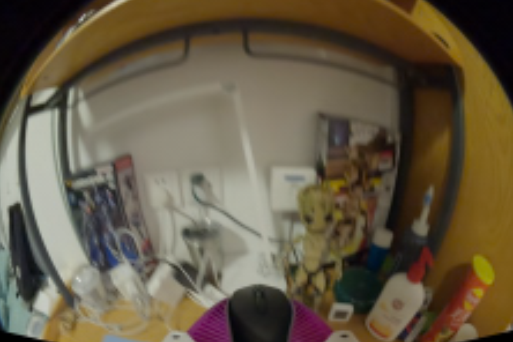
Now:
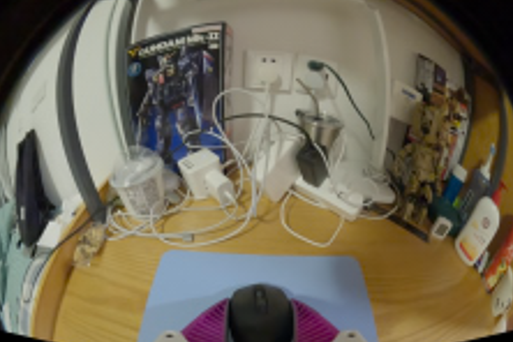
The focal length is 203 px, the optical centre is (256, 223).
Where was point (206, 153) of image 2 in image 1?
[127, 267]
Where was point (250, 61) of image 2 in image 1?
[147, 184]
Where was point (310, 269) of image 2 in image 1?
out of view
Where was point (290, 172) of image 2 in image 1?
[176, 284]
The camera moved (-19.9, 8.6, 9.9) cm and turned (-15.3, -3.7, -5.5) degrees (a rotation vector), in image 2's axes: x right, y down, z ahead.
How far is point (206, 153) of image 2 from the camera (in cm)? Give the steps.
Same point in image 1: (127, 267)
Lens distortion: too large to triangulate
Estimated depth ≈ 33.0 cm
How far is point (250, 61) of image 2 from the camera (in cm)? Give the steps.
Same point in image 1: (147, 184)
Lens distortion: too large to triangulate
Estimated depth ≈ 29.0 cm
